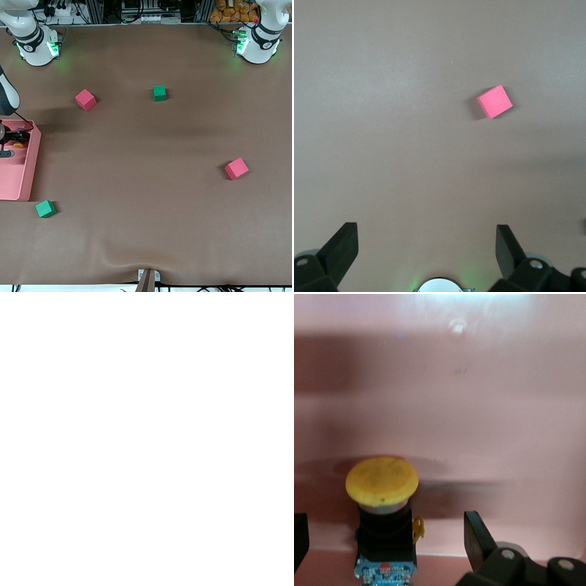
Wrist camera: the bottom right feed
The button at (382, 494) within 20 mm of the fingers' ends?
No.
